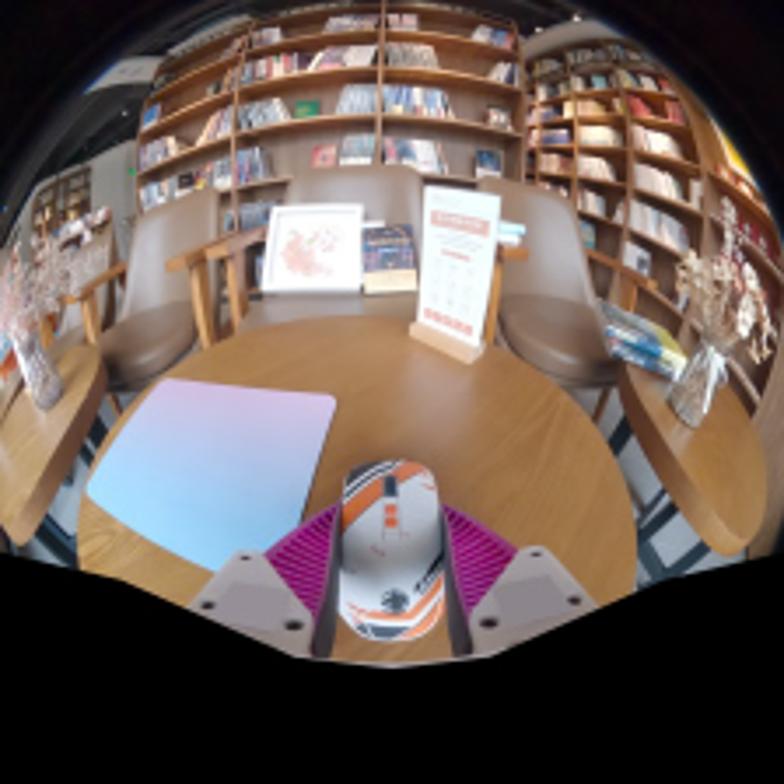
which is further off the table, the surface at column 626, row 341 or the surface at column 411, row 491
surface at column 411, row 491
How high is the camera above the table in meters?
0.217
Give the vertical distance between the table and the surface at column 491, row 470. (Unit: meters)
0.000
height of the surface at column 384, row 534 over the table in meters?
0.083
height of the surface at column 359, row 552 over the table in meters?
0.080
